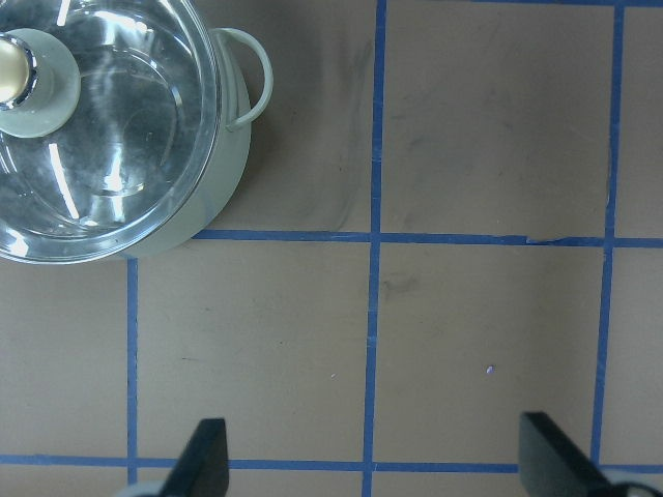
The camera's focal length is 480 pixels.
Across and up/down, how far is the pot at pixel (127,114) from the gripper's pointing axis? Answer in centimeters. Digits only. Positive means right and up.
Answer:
(-18.3, 14.7)
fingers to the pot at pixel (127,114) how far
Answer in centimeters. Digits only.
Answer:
34.3
